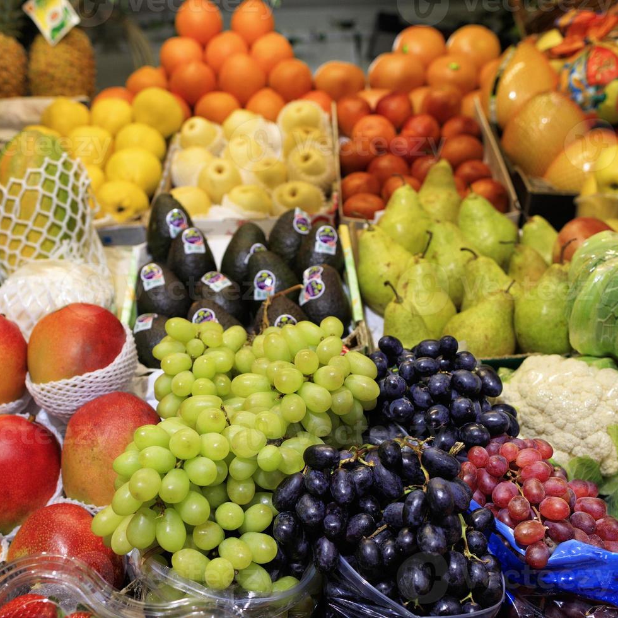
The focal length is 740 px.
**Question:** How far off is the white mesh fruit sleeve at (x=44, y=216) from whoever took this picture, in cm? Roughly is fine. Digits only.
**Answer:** 94

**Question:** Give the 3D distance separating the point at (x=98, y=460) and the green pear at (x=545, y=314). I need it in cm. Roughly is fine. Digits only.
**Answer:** 48

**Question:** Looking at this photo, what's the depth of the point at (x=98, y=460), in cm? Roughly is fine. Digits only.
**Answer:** 67

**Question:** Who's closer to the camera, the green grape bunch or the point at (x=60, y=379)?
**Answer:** green grape bunch

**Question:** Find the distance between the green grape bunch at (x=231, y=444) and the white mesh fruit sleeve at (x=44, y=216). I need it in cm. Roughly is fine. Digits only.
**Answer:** 52

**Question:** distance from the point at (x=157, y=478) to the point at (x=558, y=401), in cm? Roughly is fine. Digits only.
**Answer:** 38

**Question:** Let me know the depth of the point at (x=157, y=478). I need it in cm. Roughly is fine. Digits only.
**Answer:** 53

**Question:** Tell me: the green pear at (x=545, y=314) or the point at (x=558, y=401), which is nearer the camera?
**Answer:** point at (x=558, y=401)

